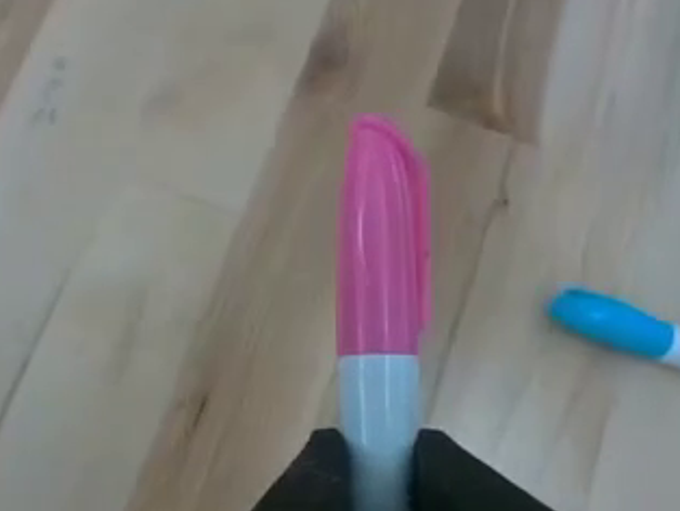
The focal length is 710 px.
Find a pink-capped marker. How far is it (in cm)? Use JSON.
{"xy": [384, 211], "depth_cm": 11.0}
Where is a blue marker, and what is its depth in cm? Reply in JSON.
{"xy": [592, 315], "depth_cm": 21.5}
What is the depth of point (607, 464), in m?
0.22
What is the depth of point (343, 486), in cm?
8.6
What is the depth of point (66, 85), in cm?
23.0
